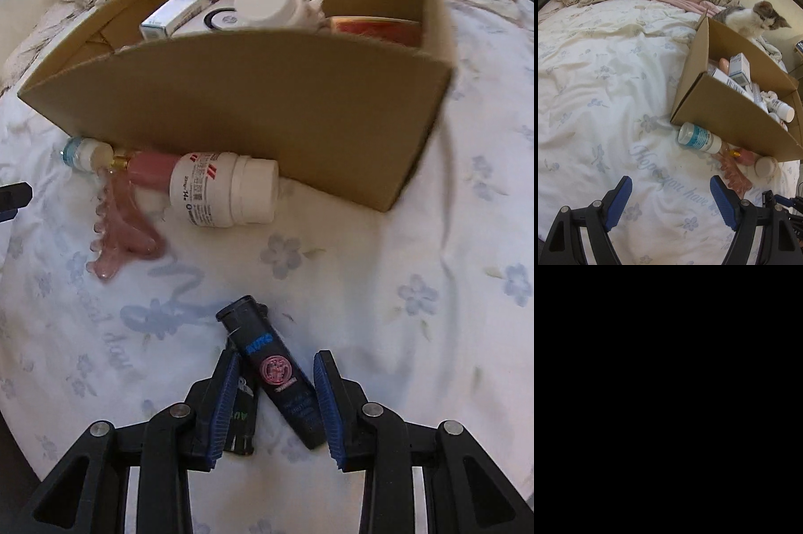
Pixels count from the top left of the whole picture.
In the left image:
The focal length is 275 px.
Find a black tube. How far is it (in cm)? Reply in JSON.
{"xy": [273, 369], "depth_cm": 11.2}
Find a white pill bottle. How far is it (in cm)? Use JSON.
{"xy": [224, 190], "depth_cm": 11.2}
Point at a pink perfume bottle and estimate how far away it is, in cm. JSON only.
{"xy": [151, 170], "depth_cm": 14.5}
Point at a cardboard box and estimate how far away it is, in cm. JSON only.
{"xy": [254, 109], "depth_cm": 8.5}
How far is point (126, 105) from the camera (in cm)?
10.2
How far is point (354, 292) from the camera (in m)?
0.12
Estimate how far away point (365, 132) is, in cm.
7.5
